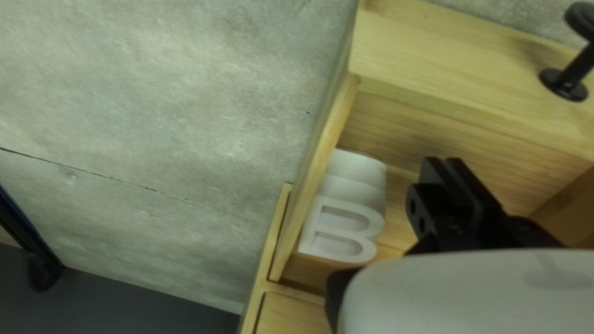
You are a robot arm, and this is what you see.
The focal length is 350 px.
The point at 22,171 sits 34.7 cm from the camera.
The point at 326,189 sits 19.5 cm from the camera.
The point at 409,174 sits 22.3 cm from the camera.
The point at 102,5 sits 18.9 cm from the camera.
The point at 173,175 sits 30.1 cm from the camera.
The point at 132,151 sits 28.6 cm from the camera.
